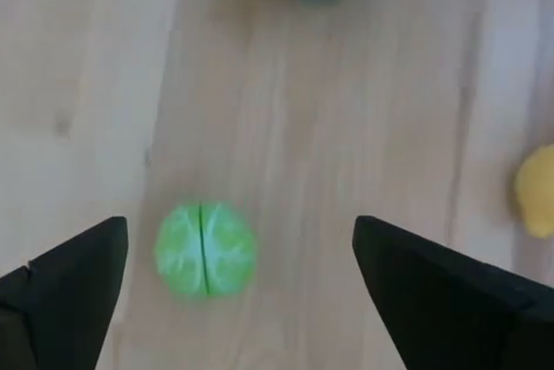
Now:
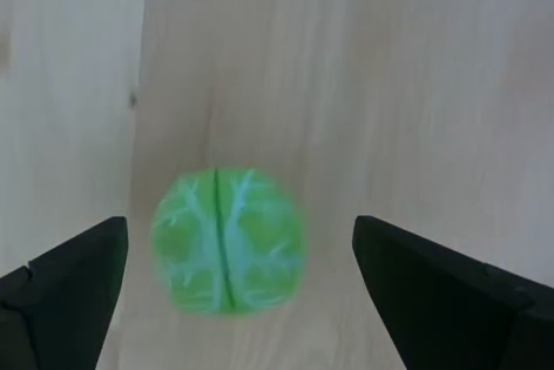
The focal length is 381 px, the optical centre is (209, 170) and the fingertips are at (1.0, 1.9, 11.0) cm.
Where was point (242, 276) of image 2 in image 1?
[214, 266]
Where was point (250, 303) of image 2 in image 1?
[220, 287]
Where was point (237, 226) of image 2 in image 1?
[212, 234]
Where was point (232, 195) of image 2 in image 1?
[209, 216]
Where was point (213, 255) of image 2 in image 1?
[196, 251]
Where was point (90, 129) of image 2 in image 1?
[117, 179]
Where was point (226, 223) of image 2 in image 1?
[205, 232]
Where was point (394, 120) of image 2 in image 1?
[316, 180]
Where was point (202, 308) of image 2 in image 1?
[187, 292]
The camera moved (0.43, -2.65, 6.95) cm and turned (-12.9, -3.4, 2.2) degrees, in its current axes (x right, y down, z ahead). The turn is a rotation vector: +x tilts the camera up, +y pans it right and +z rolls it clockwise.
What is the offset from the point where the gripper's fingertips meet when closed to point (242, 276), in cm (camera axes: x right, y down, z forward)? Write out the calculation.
Same point in image 1: (214, 266)
Lens distortion: small
With the camera's turn undone = (214, 266) rotated by (12.9, 3.4, -2.2) degrees = (238, 178)
Parallax in y = 178 − 276 = -98 px
Pixels from centre = 178 − 170 = 8 px
Depth = (focal length × move down − pixels from centre × move ahead) / parallax = (381 × (-2.65) − 8 × 6.95) / (-98) = (-1009.65 − 55.6) / (-98) = -1065.25 / (-98) = 10.9 cm
Right of the camera = (x − centre x) × depth / focal length = (242 − 209) × 10.9 / 381 = 0.9 cm
Down from the camera = (y − centre y) × depth / focal length = (276 − 170) × 10.9 / 381 = 3.0 cm
From the fingertips = (right, down, depth) − fingertips = (0.9, 3.0, 10.9) − (1.0, 1.9, 11.0) = (-0.1, 1.1, -0.1) cm
Would the fingertips close on that exact spot? maybe
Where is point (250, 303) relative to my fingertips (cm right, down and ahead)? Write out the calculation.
Same point in image 1: (220, 287)
Lens distortion: small
With the camera's turn undone = (220, 287) rotated by (12.9, 3.4, -2.2) degrees = (245, 197)
Parallax in y = 197 − 303 = -106 px
Pixels from centre = 197 − 170 = 27 px
Depth = (focal length × move down − pixels from centre × move ahead) / parallax = (381 × (-2.65) − 27 × 6.95) / (-106) = (-1009.65 − 187.65) / (-106) = -1197.3 / (-106) = 11.3 cm
Right of the camera = (x − centre x) × depth / focal length = (250 − 209) × 11.3 / 381 = 1.2 cm
Down from the camera = (y − centre y) × depth / focal length = (303 − 170) × 11.3 / 381 = 3.9 cm
From the fingertips = (right, down, depth) − fingertips = (1.2, 3.9, 11.3) − (1.0, 1.9, 11.0) = (0.2, 2.0, 0.3) cm
Would the fingertips close on that exact spot? no
